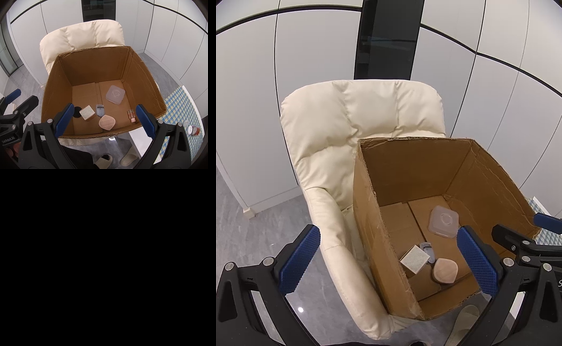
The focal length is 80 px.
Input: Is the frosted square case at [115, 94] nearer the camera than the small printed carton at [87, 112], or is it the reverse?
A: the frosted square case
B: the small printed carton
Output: B
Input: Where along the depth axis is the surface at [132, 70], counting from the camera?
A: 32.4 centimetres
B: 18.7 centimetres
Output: A
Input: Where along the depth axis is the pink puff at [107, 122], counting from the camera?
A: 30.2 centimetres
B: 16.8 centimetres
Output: A
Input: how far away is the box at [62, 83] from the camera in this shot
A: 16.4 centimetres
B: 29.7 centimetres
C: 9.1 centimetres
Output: B
